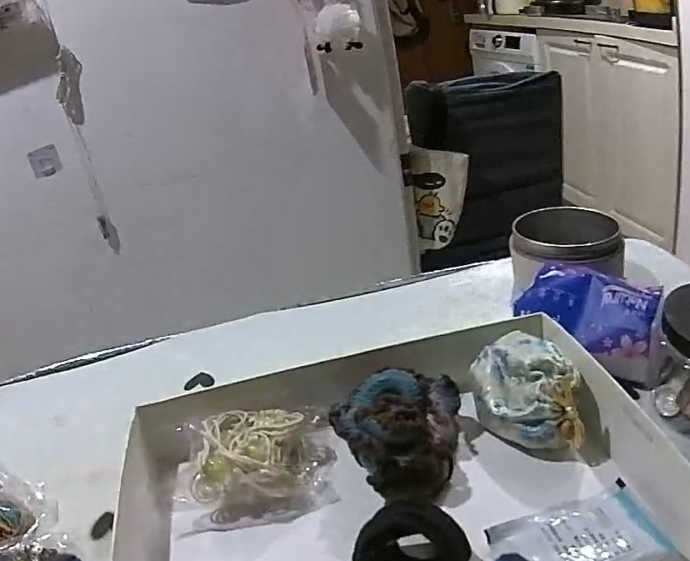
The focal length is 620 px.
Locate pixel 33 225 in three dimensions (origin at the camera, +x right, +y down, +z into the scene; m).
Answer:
(-0.604, -0.130, 1.113)

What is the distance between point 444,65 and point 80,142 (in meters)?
2.577

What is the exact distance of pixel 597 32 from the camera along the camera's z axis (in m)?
2.058

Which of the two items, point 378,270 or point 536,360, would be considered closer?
point 536,360

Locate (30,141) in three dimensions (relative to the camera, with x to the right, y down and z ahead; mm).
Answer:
(-581, -289, 1052)

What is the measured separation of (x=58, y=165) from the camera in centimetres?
108.4

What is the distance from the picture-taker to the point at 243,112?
1.135 m

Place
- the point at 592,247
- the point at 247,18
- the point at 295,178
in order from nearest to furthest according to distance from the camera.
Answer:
the point at 592,247 < the point at 247,18 < the point at 295,178

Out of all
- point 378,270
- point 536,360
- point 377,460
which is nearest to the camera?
point 377,460

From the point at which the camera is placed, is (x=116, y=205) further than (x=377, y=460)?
Yes

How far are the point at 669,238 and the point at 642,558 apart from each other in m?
1.980

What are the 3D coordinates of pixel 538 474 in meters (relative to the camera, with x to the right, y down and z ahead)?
(0.128, 0.121, 0.376)

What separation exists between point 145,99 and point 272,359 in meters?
0.736

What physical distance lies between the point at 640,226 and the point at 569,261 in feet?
6.079

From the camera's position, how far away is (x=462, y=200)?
1.357m

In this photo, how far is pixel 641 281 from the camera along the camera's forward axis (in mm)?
595

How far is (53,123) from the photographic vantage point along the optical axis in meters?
1.054

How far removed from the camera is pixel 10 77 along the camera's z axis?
0.993m

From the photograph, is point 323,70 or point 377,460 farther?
point 323,70

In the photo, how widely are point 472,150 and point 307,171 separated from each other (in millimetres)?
372

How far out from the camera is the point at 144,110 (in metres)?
1.090

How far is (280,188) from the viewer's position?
121.0 cm

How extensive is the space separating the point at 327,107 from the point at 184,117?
270 mm
